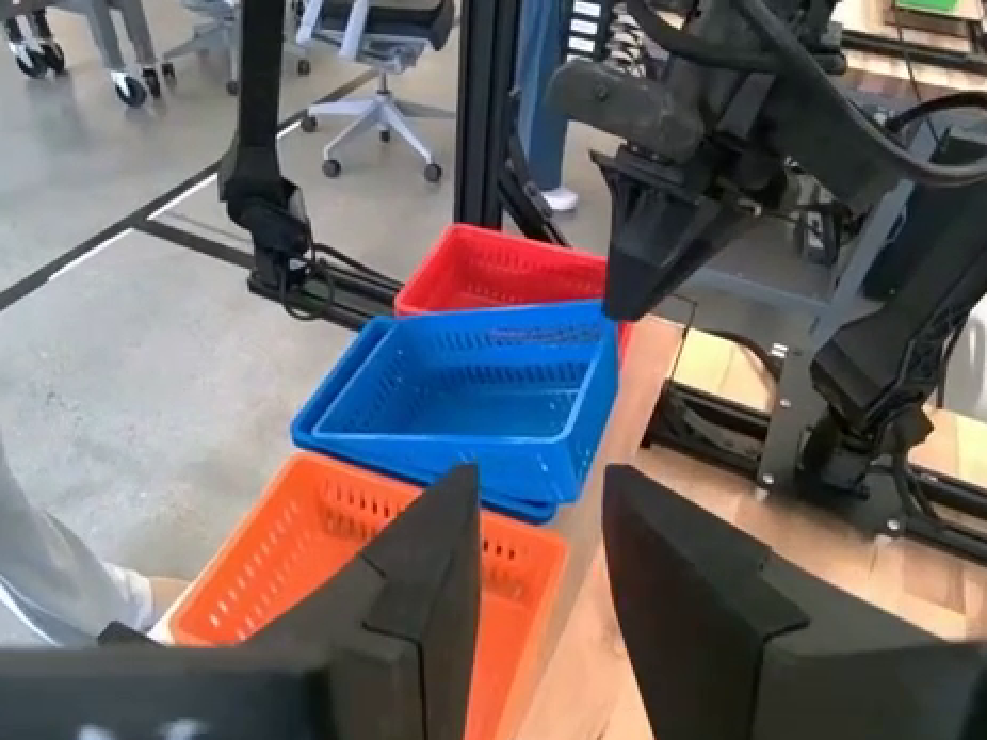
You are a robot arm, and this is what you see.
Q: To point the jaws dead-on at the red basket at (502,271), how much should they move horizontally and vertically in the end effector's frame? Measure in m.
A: 0.001 metres left / 0.052 metres down
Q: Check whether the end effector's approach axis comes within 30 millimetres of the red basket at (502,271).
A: no
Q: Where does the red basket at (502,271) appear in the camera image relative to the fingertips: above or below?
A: above
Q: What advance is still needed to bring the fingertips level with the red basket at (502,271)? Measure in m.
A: 0.425 metres
